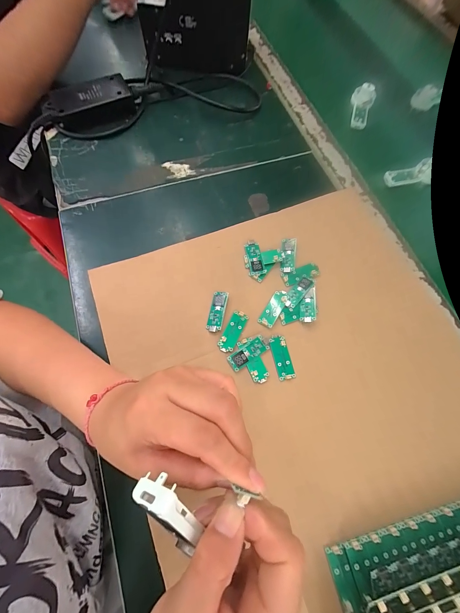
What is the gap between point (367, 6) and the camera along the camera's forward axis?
0.762m

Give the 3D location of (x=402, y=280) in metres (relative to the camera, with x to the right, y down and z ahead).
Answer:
(0.233, -0.035, 0.345)

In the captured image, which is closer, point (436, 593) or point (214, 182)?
point (436, 593)

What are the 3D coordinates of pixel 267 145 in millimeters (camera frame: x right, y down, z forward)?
(62, -264, 419)

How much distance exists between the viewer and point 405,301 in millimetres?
337

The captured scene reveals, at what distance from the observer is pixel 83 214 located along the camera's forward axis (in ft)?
1.159

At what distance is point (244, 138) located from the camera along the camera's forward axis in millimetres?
423

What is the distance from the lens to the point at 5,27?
0.376m

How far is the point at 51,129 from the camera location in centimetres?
39.9

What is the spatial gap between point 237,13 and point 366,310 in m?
0.507

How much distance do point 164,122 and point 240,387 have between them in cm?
43.7

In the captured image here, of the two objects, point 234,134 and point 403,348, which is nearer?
point 403,348

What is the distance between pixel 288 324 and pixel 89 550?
0.939 feet

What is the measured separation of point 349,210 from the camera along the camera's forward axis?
0.375m

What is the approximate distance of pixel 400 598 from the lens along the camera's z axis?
7.68 inches

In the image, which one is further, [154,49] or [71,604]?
[154,49]

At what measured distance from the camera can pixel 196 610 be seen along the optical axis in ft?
0.361

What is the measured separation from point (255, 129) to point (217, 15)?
0.572 feet

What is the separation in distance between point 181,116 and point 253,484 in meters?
0.517

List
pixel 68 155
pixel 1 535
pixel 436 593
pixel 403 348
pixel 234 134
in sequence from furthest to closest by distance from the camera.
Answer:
pixel 234 134 → pixel 68 155 → pixel 403 348 → pixel 436 593 → pixel 1 535

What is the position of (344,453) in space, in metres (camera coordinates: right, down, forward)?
(0.121, 0.155, 0.270)

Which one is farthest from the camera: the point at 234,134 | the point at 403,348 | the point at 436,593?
the point at 234,134

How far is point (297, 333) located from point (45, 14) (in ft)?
1.909
